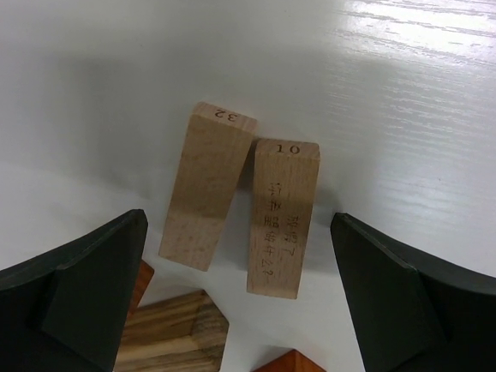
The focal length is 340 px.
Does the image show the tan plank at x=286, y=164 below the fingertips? No.
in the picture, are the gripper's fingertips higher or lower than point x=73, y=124 Lower.
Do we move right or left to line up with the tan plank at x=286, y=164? Right.
